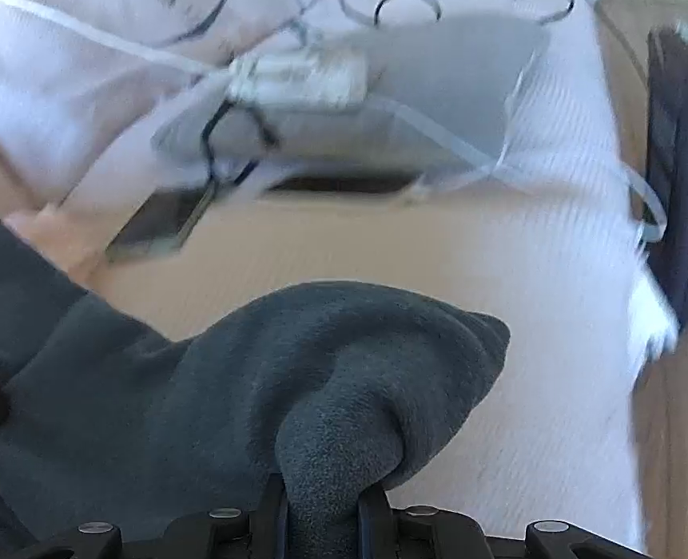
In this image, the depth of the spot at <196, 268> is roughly 47.7 cm.
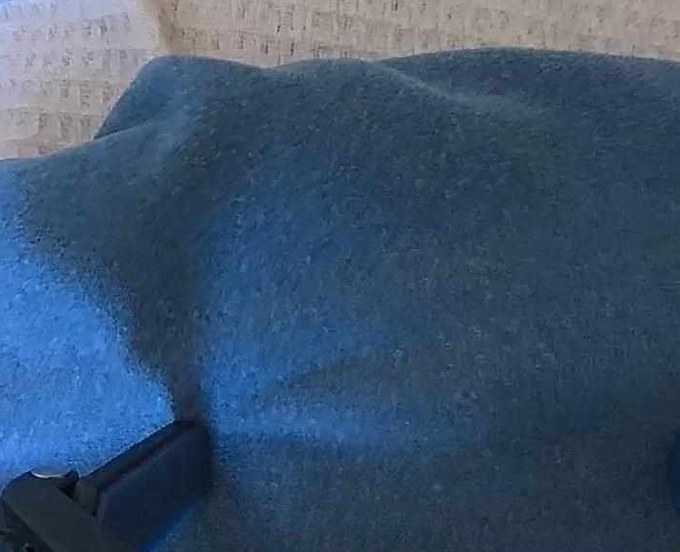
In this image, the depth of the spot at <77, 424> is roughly 13.7 cm.
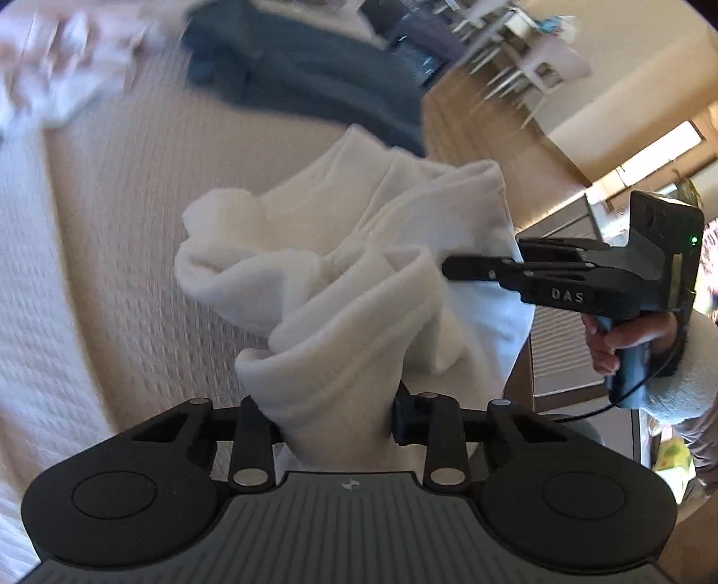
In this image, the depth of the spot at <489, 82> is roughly 224.0 cm.
